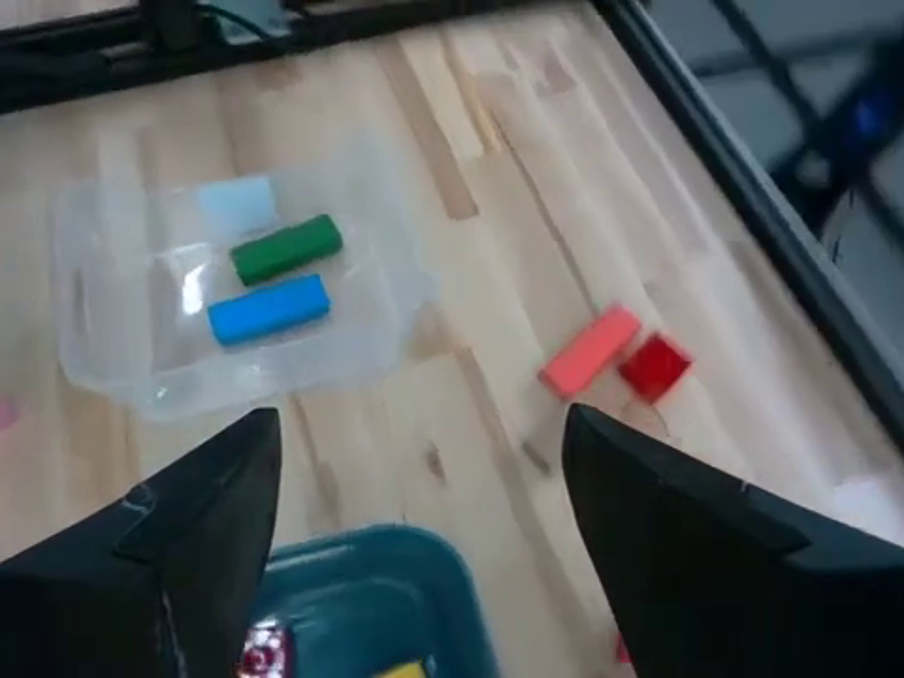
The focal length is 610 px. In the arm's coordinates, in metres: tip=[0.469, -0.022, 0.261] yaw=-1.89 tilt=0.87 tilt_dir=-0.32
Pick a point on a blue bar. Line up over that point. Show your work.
Blue bar: at (268, 307)
Going straight down, the gripper lands at: (392, 599)
Gap right in the image ≈ -0.080 m
Gap up in the image ≈ 0.171 m
Image right, in the arm's axes = (cos(yaw), sin(yaw)) = (cos(-1.89), sin(-1.89)) = (-0.314, -0.949)
Image up, in the arm's axes = (-sin(yaw), cos(yaw)) = (0.949, -0.314)
Move = gap right · image right + gap up · image up = -0.080 · (-0.314, -0.949) + 0.171 · (0.949, -0.314) = (0.187, 0.022) m
Goal = tip + move = (0.469, -0.022) + (0.187, 0.022) = (0.656, 0.000) m
Distance to move = √(0.187² + 0.022²) = 0.188 m
Lined up before moving (within 0.02 m)? 0.188 ≥ 0.02, so no
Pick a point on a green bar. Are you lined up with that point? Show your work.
Green bar: at (287, 247)
Going straight down, the gripper lands at: (392, 599)
Gap right in the image ≈ -0.071 m
Gap up in the image ≈ 0.217 m
Image right, in the arm's axes = (cos(yaw), sin(yaw)) = (cos(-1.89), sin(-1.89)) = (-0.314, -0.949)
Image up, in the arm's axes = (-sin(yaw), cos(yaw)) = (0.949, -0.314)
Move = gap right · image right + gap up · image up = -0.071 · (-0.314, -0.949) + 0.217 · (0.949, -0.314) = (0.228, -0.001) m
Goal = tip + move = (0.469, -0.022) + (0.228, -0.001) = (0.697, -0.023) m
Distance to move = √(0.228² + (-0.001)²) = 0.228 m
Lined up (within 0.02 m)? 0.228 ≥ 0.02, so no
